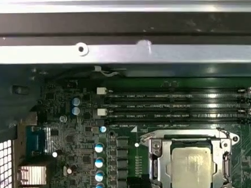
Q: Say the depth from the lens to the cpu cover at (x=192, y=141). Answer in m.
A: 0.225 metres
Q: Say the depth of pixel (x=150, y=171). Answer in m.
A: 0.223 metres
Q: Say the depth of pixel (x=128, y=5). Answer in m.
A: 0.258 metres
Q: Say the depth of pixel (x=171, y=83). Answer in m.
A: 0.230 metres
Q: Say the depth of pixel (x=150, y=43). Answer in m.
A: 0.082 metres
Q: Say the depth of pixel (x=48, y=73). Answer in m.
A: 0.180 metres
